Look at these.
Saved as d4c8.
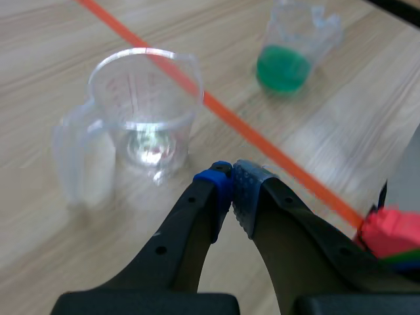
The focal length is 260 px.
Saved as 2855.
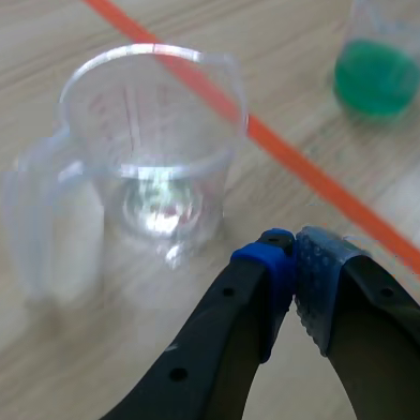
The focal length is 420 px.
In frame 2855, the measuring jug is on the left.
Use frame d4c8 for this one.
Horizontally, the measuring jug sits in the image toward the left.
